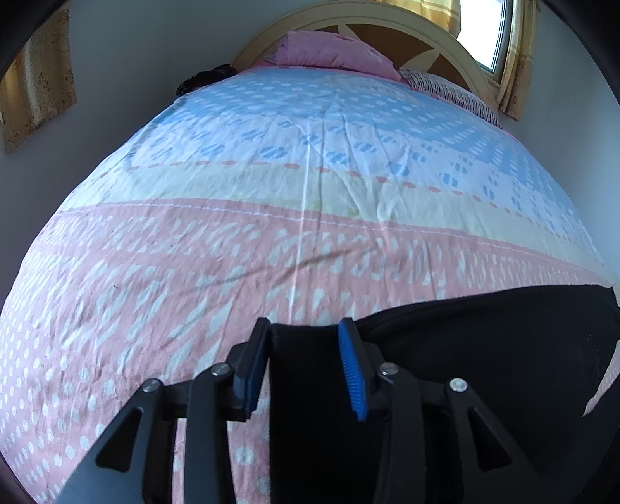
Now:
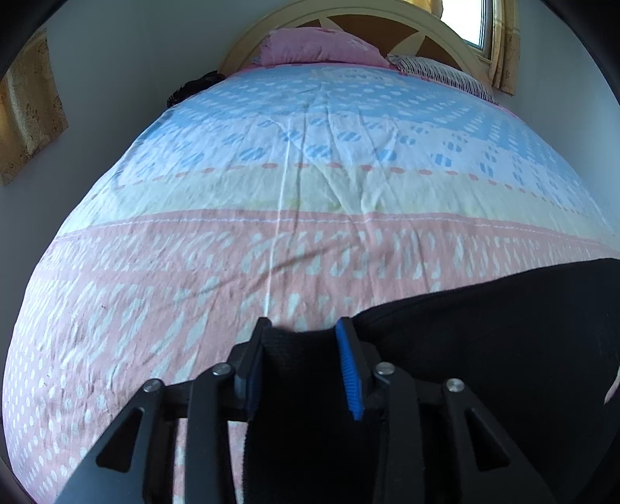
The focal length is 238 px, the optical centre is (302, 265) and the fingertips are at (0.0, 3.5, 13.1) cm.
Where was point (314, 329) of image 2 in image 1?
[332, 324]
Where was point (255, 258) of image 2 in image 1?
[283, 251]
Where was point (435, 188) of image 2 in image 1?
[443, 205]
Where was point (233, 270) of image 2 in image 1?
[260, 261]
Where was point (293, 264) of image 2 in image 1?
[319, 261]
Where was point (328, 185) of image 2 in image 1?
[347, 192]
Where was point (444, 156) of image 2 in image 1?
[451, 176]
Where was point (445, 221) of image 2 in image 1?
[451, 236]
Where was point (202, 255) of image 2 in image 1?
[227, 243]
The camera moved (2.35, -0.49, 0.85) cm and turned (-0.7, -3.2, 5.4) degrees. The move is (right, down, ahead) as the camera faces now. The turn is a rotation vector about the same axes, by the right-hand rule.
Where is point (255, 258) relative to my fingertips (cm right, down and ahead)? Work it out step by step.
In image 1: (283, 251)
Lens distortion: small
Without the rotation = (283, 251) rotated by (0.7, 3.2, -5.4) degrees = (295, 249)
Disparity in x = 295 - 255 = 40 px
Pixels from centre = 295 - 302 = -7 px
Depth = (focal length * move right - pixels from centre * move ahead) / disparity = (238 * 2.35 - (-7) * 0.85) / 40 = (559.3 - (-5.95)) / 40 = 565.25 / 40 = 14.1 cm
Right of the camera = (x - centre x) * depth / focal length = (255 - 302) * 14.1 / 238 = -2.8 cm
Down from the camera = (y - centre y) * depth / focal length = (258 - 265) * 14.1 / 238 = -0.4 cm
Offset = (right, down, depth) - fingertips = (-2.8, -0.4, 14.1) - (0.0, 3.5, 13.1) = (-2.8, -3.9, 1.0) cm
If I closed now, would that point be between the fingertips? no
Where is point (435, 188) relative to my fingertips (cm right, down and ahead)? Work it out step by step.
In image 1: (443, 205)
Lens distortion: too large to triangulate
Estimated depth ~ 19.1 cm
Right of the camera ~ 12.6 cm
Down from the camera ~ -7.3 cm
Offset = (right, down, depth) - fingertips = (12.6, -7.3, 19.1) - (0.0, 3.5, 13.1) = (12.6, -10.8, 6.0) cm
If I closed now, would that point be between the fingertips? no
